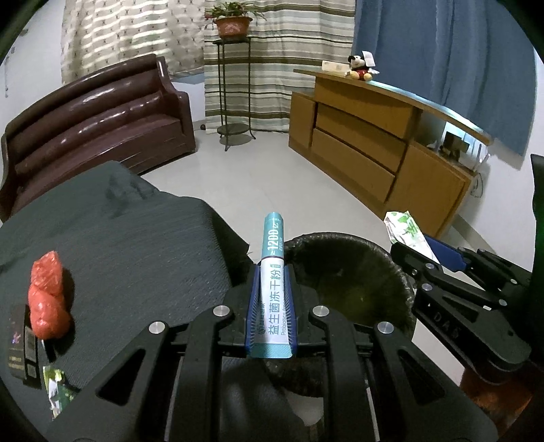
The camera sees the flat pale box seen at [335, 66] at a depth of 39.5 inches.
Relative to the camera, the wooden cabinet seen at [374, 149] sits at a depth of 36.6 inches.
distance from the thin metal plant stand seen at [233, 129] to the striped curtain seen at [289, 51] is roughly 34.0 inches
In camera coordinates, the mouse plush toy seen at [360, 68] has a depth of 36.0 inches.
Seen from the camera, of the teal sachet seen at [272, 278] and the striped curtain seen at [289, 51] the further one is the striped curtain.
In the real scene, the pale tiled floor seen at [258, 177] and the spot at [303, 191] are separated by 12.4 inches, point to point.
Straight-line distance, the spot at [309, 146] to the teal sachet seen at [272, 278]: 56.7 inches.
